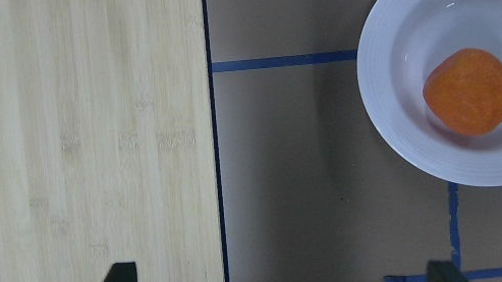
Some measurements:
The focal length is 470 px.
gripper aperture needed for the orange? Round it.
Approximately 8 cm
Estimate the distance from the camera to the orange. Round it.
Approximately 42 cm
